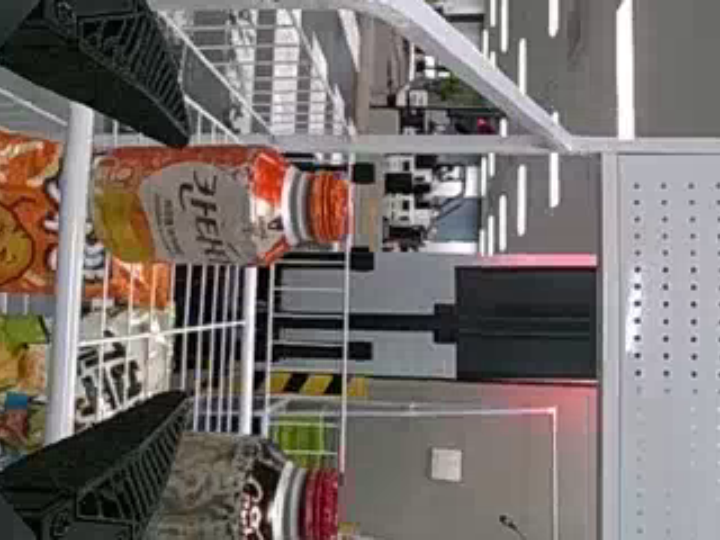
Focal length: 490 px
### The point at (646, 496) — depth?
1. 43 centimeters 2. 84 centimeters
1

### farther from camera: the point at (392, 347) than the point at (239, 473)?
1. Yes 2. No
1

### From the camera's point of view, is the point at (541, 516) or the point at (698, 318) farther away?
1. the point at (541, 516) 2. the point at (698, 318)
1

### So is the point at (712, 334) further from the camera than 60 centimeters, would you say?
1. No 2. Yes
1

